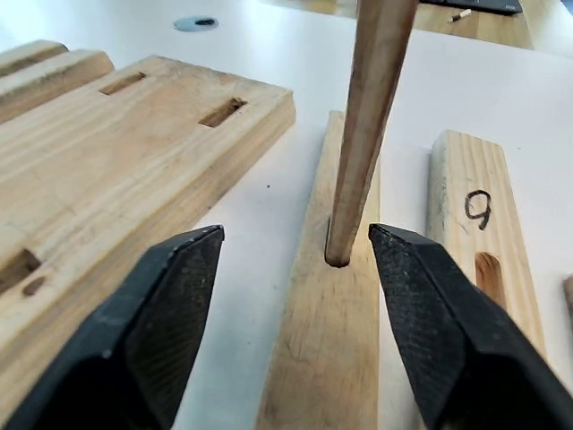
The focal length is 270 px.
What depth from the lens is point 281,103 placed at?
195 millimetres

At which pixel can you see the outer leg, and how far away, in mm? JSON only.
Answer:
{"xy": [483, 260], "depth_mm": 124}

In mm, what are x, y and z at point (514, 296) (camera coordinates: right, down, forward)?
(90, 30, 111)

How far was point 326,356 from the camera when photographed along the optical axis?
0.310ft

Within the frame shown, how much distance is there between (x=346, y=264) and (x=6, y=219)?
15.4 cm

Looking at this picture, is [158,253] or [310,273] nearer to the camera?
[158,253]

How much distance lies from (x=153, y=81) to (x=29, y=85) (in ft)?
0.311

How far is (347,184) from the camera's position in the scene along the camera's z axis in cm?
8.6

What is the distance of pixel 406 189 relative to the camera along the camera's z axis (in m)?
0.173

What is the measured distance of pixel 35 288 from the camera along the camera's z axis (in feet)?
0.339

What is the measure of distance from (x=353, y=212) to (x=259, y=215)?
0.241 ft

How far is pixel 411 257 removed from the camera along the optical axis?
0.230ft

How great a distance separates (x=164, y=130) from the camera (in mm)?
168

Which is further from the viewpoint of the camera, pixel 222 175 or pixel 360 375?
pixel 222 175

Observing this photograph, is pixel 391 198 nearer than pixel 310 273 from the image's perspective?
No

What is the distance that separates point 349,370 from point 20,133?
22.7 cm

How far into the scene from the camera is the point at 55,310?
102 mm

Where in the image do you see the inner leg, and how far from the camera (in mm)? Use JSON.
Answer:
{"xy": [331, 359], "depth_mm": 94}

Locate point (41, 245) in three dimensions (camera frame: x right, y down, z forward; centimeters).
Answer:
(-10.6, 0.9, 11.4)
